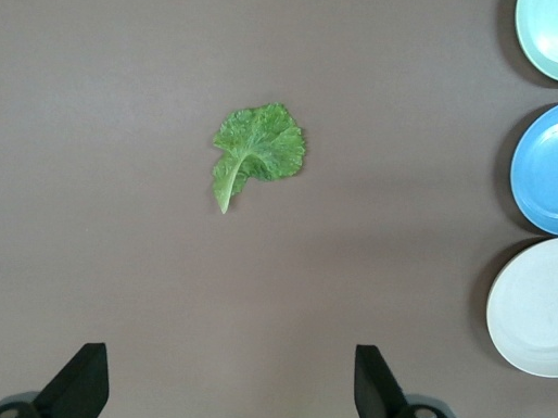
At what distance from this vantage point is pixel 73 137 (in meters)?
0.613

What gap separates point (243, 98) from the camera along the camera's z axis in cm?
61.0

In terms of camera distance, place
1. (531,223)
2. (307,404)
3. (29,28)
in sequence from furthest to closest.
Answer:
(307,404) > (531,223) > (29,28)

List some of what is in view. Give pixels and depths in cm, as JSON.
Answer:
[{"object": "lettuce", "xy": [260, 152], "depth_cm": 61.1}, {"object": "beige-pink plate", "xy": [546, 308], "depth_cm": 67.1}]

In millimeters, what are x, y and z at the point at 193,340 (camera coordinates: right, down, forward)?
(-139, 213, 675)

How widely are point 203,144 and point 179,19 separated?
0.590ft

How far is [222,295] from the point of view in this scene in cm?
66.3

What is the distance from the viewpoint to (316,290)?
2.182 ft

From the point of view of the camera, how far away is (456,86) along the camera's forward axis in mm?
616

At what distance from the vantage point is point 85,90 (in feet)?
1.974

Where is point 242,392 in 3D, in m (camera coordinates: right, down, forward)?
(-0.061, 0.305, 0.694)

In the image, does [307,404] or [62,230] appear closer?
[62,230]

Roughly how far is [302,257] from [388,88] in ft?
0.919

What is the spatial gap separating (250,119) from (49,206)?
338mm

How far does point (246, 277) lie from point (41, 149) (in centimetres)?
36.8

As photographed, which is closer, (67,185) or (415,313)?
(67,185)

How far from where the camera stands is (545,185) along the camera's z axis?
2.096ft

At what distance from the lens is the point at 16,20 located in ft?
1.908
